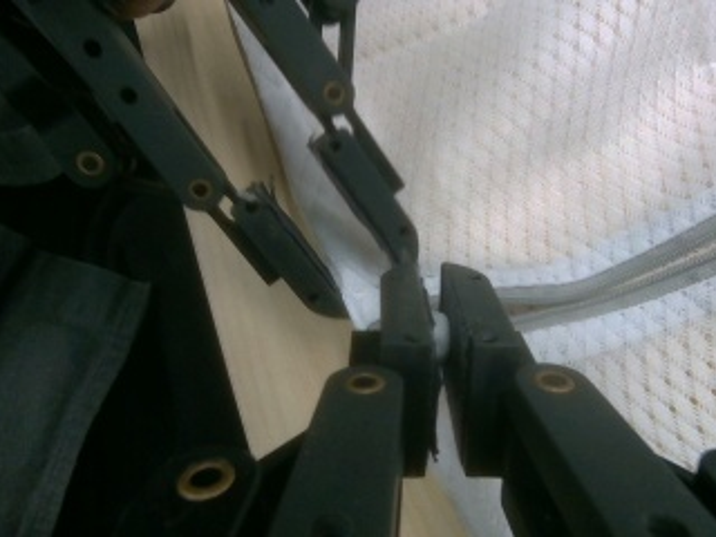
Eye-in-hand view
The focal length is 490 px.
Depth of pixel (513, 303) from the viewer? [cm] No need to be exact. 14 cm.
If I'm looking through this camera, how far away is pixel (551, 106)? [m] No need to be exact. 0.16 m.
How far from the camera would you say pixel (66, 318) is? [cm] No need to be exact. 21 cm.
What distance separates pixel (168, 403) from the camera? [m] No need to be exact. 0.22 m.
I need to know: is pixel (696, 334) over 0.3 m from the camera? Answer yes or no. No.
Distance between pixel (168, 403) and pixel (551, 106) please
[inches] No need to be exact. 8 in.
